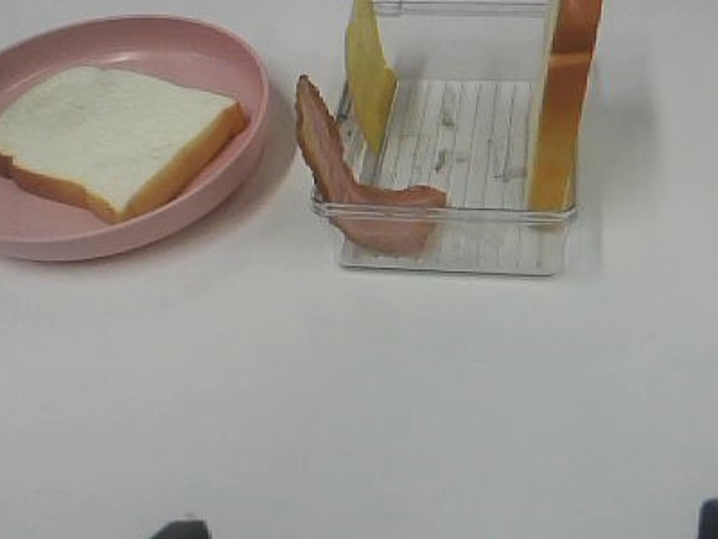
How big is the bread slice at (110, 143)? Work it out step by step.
Real size: about 12.9 cm
Opposite edges: (0, 114), (201, 168)
Apparent size = sqrt((201 - 0)^2 + (168 - 114)^2) = 208 px
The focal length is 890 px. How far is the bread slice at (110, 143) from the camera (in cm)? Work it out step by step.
Depth = focal length * real size / apparent size = 890 * 12.9 / 208 = 55.2 cm
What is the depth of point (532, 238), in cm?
45.5
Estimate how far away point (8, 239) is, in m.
0.467
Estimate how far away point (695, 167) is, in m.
0.519
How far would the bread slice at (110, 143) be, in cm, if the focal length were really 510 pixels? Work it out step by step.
Depth = focal length * real size / apparent size = 510 * 12.9 / 208 = 31.6 cm
